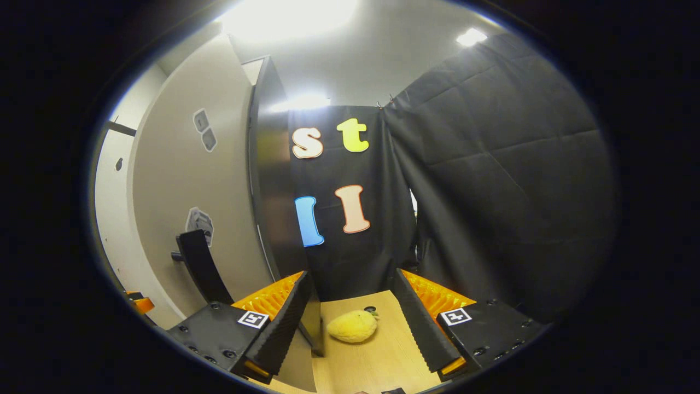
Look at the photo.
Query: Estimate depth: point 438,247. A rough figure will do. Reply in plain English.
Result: The depth at point 438,247 is 80 centimeters.
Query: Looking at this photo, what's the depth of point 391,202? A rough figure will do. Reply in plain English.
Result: The distance between the lens and point 391,202 is 109 centimeters.
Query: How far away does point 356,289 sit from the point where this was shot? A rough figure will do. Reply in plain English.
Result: Measured from the camera, point 356,289 is 98 centimeters away.
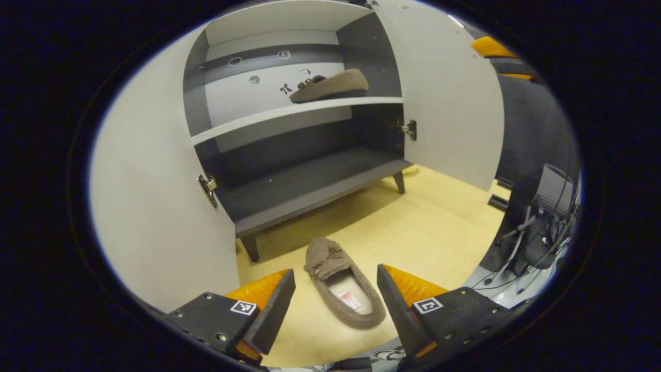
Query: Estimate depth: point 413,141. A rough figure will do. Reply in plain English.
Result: The depth at point 413,141 is 39 centimeters.
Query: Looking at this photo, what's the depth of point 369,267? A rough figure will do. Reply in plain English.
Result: The distance between the lens and point 369,267 is 28 centimeters.
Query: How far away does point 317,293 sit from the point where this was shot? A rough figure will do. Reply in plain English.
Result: Measured from the camera, point 317,293 is 25 centimeters away.
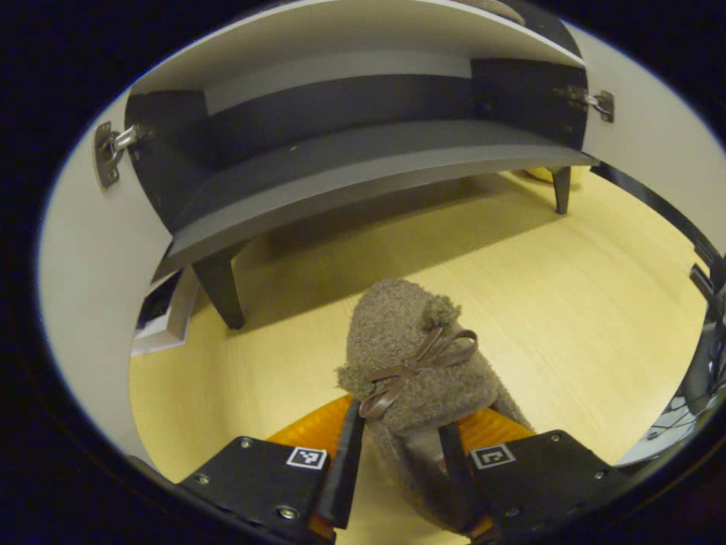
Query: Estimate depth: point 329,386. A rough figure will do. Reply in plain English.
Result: The depth at point 329,386 is 17 centimeters.
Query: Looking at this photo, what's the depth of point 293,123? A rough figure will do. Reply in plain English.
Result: The distance between the lens and point 293,123 is 29 centimeters.
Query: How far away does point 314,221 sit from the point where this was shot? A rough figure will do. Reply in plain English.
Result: Measured from the camera, point 314,221 is 35 centimeters away.
